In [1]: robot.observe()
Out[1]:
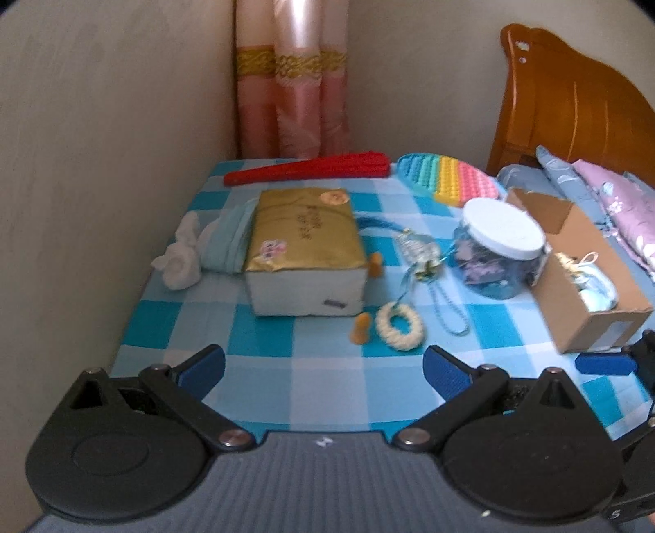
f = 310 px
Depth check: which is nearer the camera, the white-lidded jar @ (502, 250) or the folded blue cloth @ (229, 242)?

The white-lidded jar

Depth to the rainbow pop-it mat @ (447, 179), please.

498 mm

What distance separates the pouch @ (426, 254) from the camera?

309 mm

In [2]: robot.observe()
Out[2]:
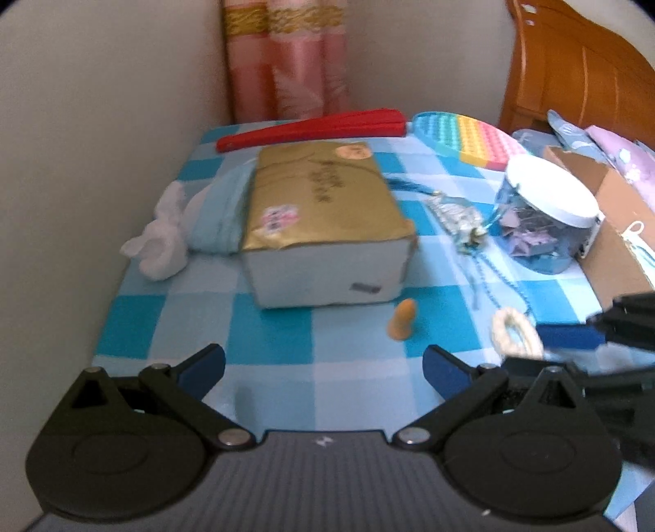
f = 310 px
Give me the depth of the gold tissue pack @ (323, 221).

172 mm

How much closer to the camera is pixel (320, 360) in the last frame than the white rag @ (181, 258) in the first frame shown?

92 mm

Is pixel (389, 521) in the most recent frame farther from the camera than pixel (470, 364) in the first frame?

No

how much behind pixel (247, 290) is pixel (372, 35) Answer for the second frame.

608 mm

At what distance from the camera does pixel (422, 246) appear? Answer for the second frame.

250 mm

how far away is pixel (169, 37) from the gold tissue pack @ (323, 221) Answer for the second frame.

330 mm

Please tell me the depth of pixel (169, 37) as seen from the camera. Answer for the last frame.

249 mm

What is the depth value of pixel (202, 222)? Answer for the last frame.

231 mm

